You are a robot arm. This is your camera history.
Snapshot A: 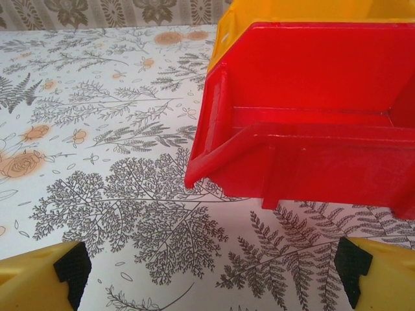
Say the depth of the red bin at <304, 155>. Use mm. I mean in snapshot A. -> 133 mm
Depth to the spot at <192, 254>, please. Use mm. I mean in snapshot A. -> 161 mm
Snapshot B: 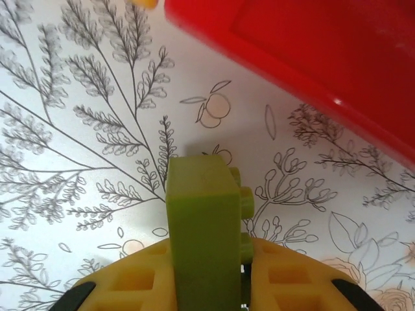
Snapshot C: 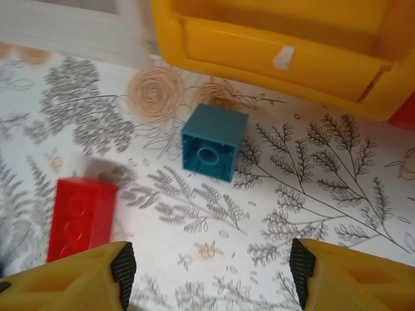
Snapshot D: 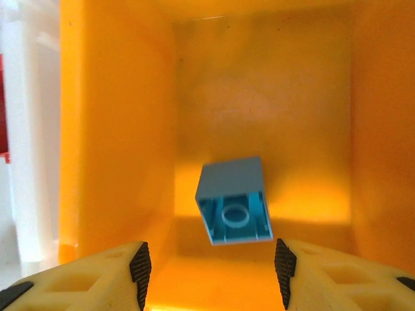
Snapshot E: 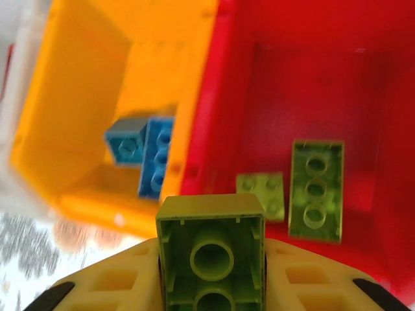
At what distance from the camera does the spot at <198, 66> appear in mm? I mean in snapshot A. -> 302 mm
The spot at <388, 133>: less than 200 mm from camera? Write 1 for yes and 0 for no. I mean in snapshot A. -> 1
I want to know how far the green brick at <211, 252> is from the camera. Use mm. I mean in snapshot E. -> 81 mm
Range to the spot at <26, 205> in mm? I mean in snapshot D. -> 86 mm
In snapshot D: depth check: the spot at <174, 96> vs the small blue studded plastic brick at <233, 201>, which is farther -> the spot at <174, 96>
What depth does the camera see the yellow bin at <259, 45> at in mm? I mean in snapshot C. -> 116 mm
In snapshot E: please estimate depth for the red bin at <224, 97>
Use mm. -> 141 mm
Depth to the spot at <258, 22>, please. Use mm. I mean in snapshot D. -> 140 mm
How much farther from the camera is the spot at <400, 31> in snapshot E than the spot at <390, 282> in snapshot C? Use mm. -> 86 mm
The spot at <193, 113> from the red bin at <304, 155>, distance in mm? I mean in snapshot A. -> 138 mm
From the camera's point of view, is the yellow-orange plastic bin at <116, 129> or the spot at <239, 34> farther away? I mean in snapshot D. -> the spot at <239, 34>
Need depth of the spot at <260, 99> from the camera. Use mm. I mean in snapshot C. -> 158 mm
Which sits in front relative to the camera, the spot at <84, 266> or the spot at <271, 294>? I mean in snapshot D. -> the spot at <84, 266>
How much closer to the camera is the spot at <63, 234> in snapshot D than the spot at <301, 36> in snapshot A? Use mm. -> 107 mm
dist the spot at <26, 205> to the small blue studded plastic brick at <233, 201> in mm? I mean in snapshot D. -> 82 mm
